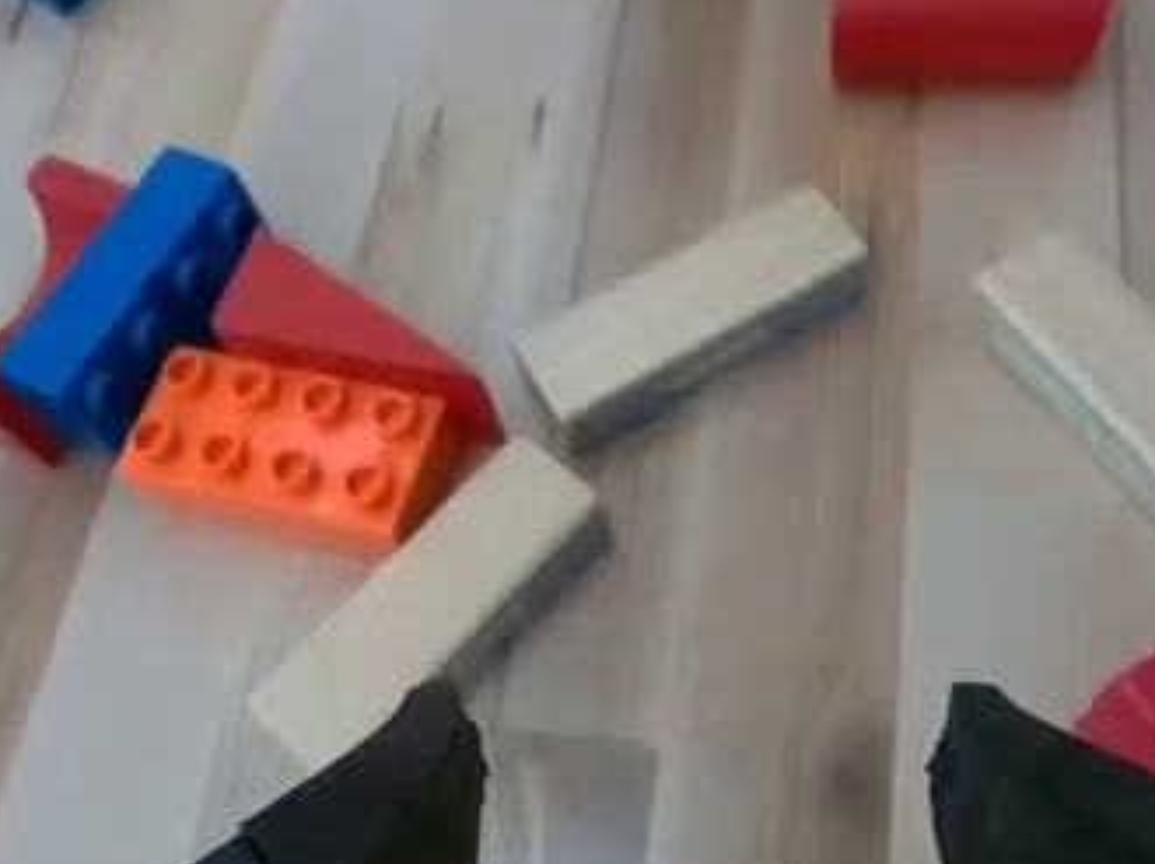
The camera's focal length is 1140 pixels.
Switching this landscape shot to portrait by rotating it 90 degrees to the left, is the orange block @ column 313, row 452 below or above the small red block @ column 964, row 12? below
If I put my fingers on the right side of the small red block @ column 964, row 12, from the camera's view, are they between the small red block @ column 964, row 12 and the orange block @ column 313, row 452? no
